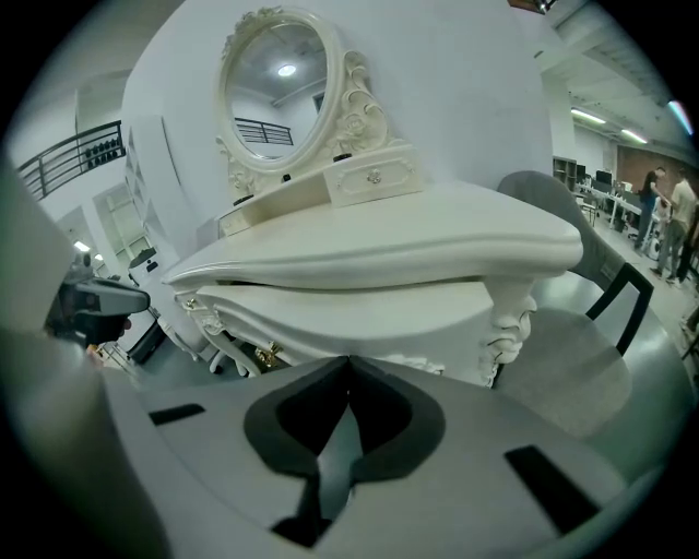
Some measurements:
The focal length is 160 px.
Prompt: What distance separates pixel (482, 144) from the camera?
A. 30.0 cm
B. 51.8 cm
C. 10.1 cm
D. 17.4 cm
Response: A

Prompt: What distance separates pixel (295, 174) from the camera?
A. 47.7 cm
B. 194.2 cm
C. 96.2 cm
D. 23.6 cm
Response: A

Prompt: What distance separates pixel (442, 272) from the camera?
A. 10.5 cm
B. 1.5 cm
C. 5.5 cm
D. 2.9 cm
Response: A

